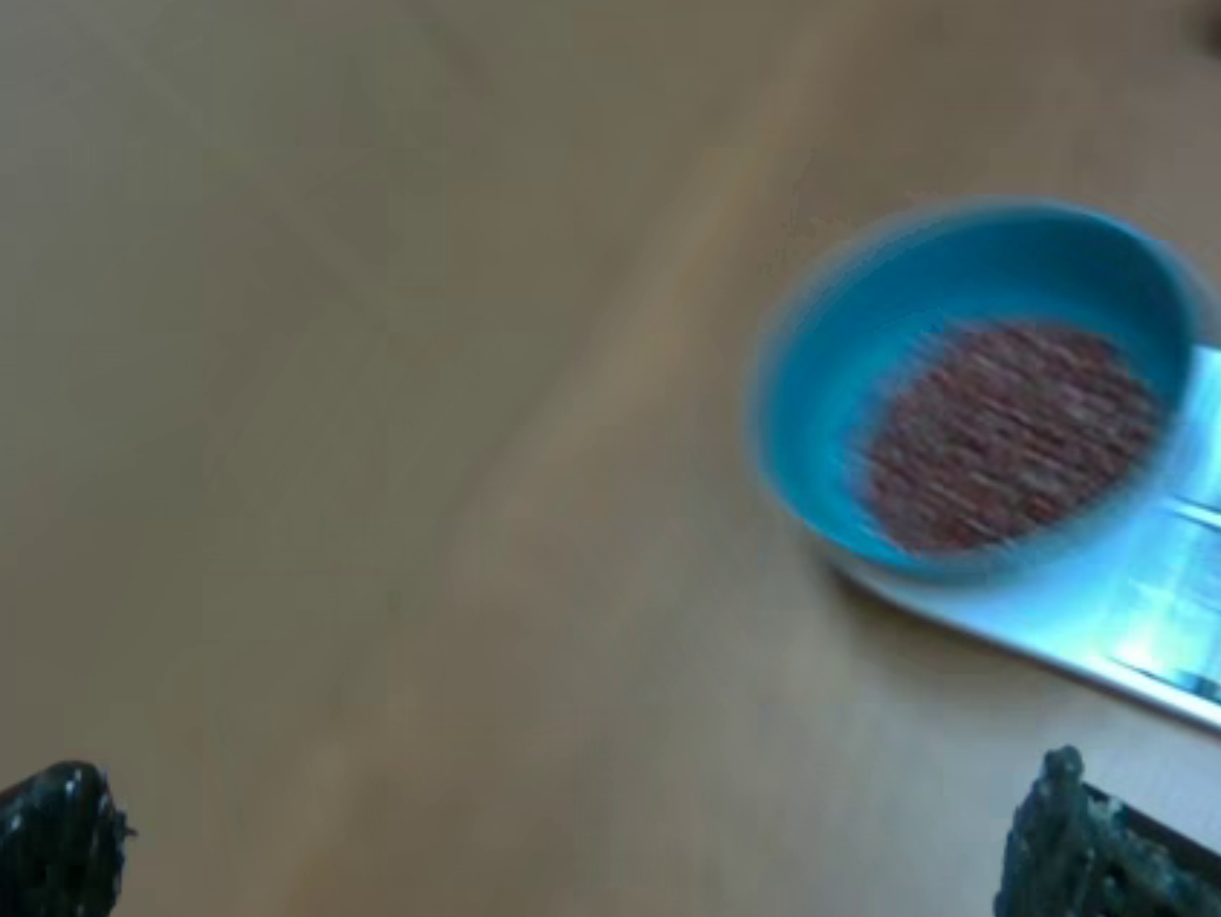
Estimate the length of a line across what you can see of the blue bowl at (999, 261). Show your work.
Actual size ≈ 16.2 cm
Edge pixels: (768, 341), (1172, 431)
Apparent size = sqrt((1172 - 768)^2 + (431 - 341)^2) = 414 px
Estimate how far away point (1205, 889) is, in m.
0.071
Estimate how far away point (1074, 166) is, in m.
0.508
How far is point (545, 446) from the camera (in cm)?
61.4
